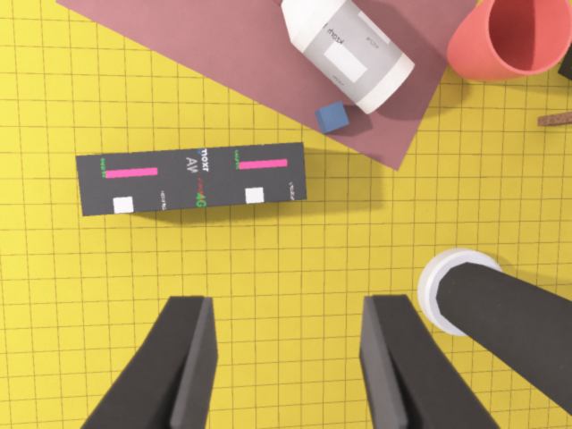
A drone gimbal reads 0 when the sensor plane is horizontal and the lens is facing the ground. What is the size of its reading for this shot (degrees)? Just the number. 9
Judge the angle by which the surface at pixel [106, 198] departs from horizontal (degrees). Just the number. 0
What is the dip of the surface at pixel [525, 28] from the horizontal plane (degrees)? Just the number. 81
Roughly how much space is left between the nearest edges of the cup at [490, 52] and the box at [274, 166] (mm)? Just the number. 167
